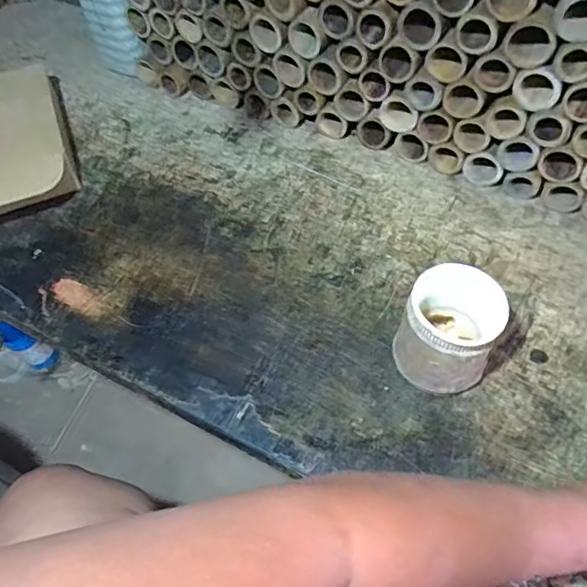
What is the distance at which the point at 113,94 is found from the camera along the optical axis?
3.189ft

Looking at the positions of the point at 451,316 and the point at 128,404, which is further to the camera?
the point at 128,404

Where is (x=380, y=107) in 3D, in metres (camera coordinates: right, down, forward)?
(0.132, -0.284, 0.799)

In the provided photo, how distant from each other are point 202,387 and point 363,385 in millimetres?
189

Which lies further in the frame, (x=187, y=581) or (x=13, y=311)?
(x=13, y=311)

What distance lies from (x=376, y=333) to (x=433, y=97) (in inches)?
13.67

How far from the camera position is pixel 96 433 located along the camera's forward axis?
1.162 metres

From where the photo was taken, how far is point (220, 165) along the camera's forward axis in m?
0.853

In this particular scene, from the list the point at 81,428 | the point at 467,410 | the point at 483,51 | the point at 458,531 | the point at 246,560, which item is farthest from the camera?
the point at 81,428

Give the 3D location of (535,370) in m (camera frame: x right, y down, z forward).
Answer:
(0.281, 0.089, 0.608)

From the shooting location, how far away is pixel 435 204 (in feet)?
2.558

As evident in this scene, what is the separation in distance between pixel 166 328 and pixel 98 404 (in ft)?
2.031

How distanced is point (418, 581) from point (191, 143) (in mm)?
754

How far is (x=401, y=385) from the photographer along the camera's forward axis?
60.7 centimetres

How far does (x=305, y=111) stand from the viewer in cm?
85.8

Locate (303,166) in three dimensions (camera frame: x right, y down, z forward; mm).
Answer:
(15, -203, 837)

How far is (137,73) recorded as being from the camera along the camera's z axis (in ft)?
3.207

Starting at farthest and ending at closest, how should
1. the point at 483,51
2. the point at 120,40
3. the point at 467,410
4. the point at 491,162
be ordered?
the point at 120,40 → the point at 491,162 → the point at 483,51 → the point at 467,410

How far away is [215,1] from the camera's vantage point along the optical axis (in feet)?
2.607

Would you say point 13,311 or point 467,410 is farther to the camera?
point 13,311

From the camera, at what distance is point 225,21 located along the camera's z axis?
814 millimetres

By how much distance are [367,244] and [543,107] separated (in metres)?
0.286

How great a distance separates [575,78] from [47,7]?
1.078 meters
